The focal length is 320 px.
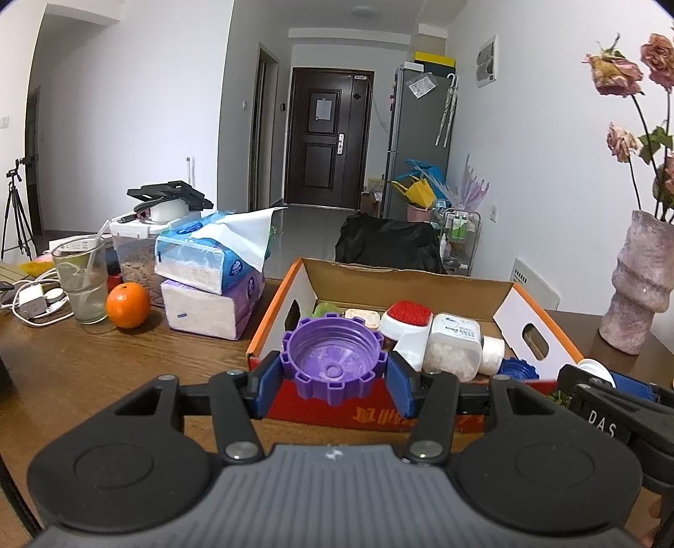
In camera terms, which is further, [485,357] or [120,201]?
[120,201]

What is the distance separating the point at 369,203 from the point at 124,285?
405.0 cm

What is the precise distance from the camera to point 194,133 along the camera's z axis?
2.27 meters

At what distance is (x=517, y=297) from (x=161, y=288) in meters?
0.48

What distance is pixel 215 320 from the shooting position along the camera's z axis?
352mm

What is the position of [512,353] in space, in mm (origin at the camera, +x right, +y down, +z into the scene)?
(241, 98, 376)

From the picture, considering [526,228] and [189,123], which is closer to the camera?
[526,228]

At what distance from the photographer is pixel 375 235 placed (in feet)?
4.82

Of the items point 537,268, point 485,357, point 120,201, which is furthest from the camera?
point 120,201

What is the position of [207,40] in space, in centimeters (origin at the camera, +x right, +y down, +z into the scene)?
(-108.2, -202.9, 191.5)

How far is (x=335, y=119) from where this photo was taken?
4133 millimetres

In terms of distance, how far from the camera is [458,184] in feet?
7.58

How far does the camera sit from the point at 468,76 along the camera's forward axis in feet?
6.63

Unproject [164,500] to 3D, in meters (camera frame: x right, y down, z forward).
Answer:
(-0.030, 0.039, 0.039)

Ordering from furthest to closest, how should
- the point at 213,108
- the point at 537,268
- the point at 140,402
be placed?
the point at 213,108
the point at 537,268
the point at 140,402

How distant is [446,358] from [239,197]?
3.10 m

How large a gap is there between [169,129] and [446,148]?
2.51m

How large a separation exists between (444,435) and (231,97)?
9.779ft

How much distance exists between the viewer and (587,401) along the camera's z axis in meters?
0.12

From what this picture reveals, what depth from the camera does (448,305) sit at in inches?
17.67

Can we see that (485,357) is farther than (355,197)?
No

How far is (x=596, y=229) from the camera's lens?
0.77 meters

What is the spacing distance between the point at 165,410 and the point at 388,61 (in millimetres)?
4848
